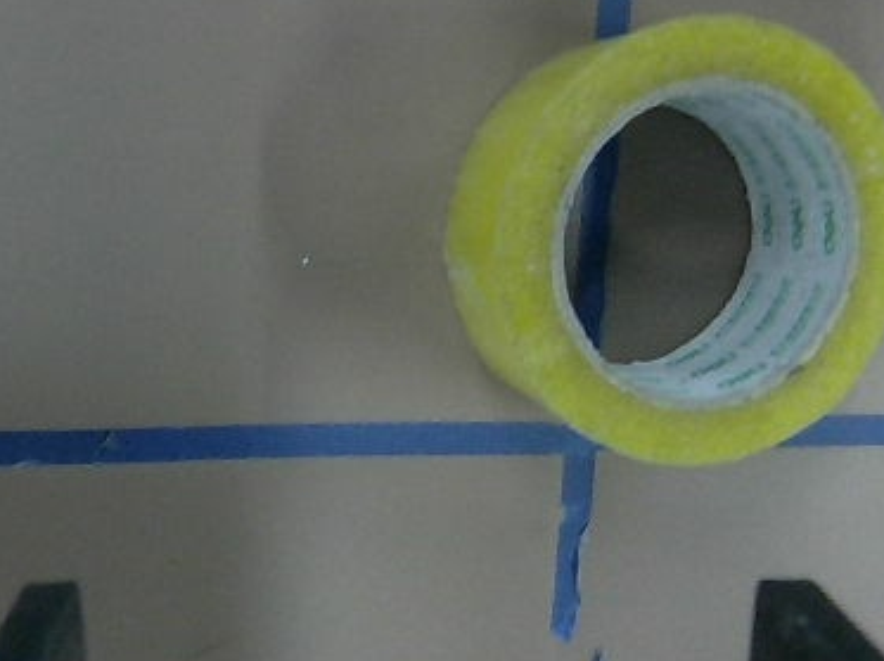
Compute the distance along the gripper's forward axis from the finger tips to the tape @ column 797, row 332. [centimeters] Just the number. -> 14.1
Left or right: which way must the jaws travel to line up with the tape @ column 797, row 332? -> right
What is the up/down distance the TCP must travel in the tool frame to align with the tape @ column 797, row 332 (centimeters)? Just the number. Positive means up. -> +1.3
